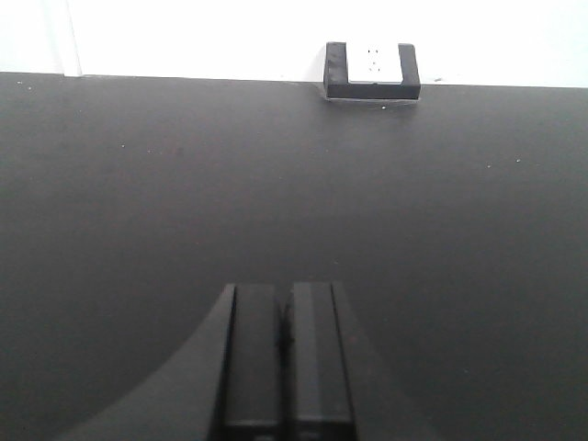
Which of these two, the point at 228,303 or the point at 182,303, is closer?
the point at 228,303

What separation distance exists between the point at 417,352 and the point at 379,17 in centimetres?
60.9

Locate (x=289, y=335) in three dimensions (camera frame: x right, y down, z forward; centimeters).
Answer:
(0.1, 2.9, 9.5)

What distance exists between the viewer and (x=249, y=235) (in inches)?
15.78

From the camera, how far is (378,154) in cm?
55.3

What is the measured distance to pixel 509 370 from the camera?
0.28m

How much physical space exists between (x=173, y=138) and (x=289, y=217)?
23.3 cm

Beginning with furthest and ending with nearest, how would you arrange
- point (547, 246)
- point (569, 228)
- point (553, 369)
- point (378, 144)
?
point (378, 144) > point (569, 228) > point (547, 246) > point (553, 369)

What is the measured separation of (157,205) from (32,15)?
526 millimetres

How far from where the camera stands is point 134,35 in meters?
0.77

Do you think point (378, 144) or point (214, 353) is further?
point (378, 144)

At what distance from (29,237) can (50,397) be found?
6.88 inches

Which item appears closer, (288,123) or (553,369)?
(553,369)

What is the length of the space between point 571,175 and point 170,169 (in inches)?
17.77

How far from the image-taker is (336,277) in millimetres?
355

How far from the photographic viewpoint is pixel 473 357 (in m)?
0.29

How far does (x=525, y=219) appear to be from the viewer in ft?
1.44

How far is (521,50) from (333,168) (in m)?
0.49

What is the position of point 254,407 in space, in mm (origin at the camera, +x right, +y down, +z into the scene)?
(-5, 36, 78)

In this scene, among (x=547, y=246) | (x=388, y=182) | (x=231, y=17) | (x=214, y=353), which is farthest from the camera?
(x=231, y=17)

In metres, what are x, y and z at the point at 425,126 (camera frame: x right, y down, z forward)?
(0.200, -0.103, 0.637)

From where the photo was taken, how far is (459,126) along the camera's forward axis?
0.64 meters

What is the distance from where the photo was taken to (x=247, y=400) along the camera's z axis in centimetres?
8.0
